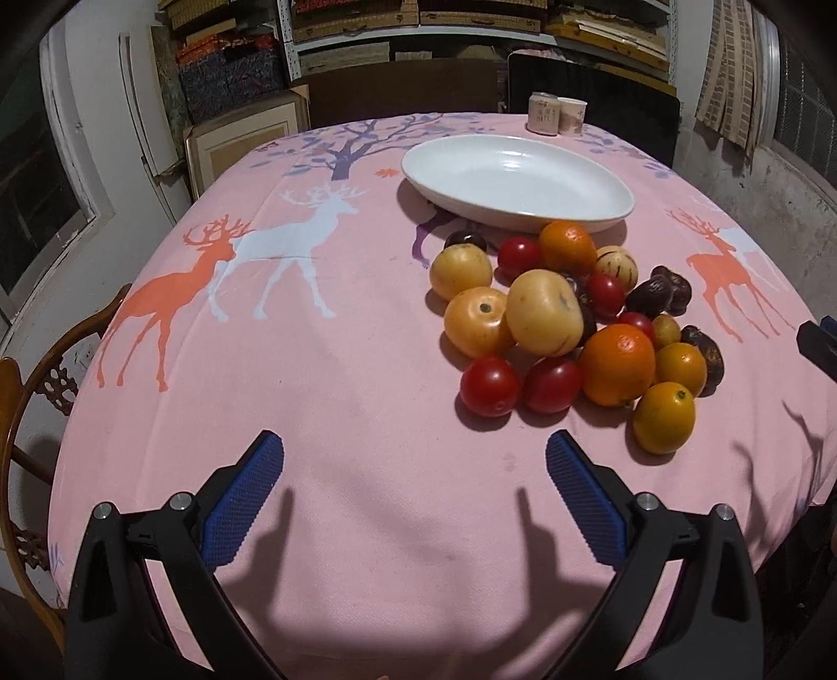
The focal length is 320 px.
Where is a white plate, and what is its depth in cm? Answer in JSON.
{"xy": [510, 182], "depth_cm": 32.7}
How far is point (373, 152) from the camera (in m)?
0.433
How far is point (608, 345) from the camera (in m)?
0.141
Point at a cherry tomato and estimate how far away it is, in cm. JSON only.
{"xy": [606, 291], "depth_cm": 18.6}
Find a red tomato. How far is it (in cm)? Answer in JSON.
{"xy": [489, 386], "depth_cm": 14.6}
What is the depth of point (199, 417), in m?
0.159
